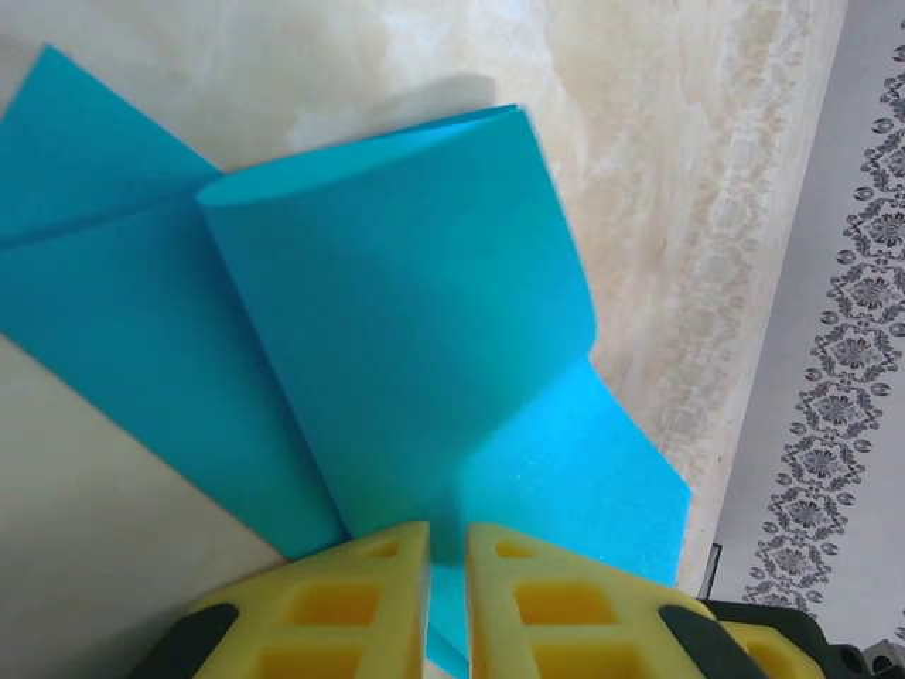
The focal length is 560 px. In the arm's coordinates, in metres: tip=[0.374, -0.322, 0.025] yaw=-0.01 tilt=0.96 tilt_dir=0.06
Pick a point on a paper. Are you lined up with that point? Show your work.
Paper: pixel (412, 326)
Going straight down, the gripper lands at: (446, 546)
Error right in the picture: about -0.002 m
Error up in the picture: about 0.040 m
Picture right, in the arm's axes = (cos(yaw), sin(yaw)) = (cos(-0.01), sin(-0.01)) = (1.000, -0.010)
Picture up, in the arm's axes = (-sin(yaw), cos(yaw)) = (0.010, 1.000)
Move = error right * picture right + error up * picture up = -0.002 * (1.000, -0.010) + 0.040 * (0.010, 1.000) = (-0.002, 0.040) m
Target = tip + move = (0.374, -0.322) + (-0.002, 0.040) = (0.372, -0.282) m
Length of the move = sqrt((-0.002)^2 + 0.040^2) = 0.040 m
Lined up (within 0.02 m)? 0.040 >= 0.02, so no
